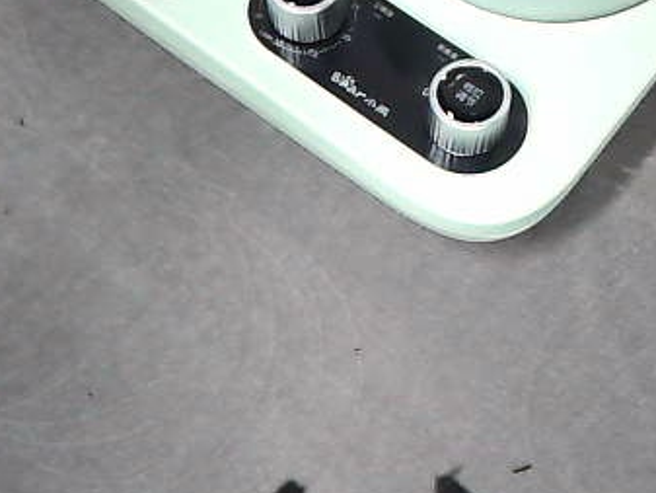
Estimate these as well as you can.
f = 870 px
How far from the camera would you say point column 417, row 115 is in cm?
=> Approximately 36.5 centimeters.
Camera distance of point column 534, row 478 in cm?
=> Approximately 36.2 centimeters.
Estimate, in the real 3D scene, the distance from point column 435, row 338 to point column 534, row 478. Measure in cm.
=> Approximately 7.4 centimeters.
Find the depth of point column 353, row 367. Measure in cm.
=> Approximately 38.4 centimeters.
